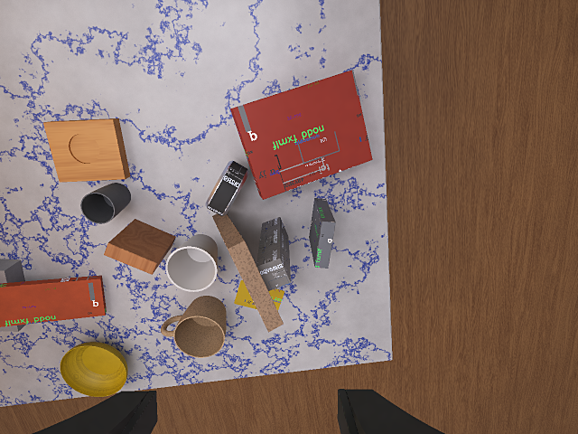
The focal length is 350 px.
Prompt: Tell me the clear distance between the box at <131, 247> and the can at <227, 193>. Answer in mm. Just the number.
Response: 98

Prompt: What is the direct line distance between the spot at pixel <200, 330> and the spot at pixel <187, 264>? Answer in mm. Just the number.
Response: 147

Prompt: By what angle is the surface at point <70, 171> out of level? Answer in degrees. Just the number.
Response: 0

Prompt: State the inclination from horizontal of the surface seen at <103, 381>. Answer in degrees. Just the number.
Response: 39

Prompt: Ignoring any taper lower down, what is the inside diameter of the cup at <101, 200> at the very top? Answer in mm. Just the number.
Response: 47

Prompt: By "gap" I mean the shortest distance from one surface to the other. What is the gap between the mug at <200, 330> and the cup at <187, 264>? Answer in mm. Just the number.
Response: 48

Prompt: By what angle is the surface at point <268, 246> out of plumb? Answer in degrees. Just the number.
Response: 0

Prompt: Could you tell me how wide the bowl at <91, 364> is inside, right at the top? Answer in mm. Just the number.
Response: 122

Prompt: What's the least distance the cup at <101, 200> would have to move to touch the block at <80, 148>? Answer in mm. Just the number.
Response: 8

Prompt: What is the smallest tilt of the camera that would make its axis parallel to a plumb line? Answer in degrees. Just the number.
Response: 20

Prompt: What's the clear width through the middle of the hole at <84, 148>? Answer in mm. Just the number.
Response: 47

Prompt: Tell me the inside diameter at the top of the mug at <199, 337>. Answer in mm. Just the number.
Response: 84

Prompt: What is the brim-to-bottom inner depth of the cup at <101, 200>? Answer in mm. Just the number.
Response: 63

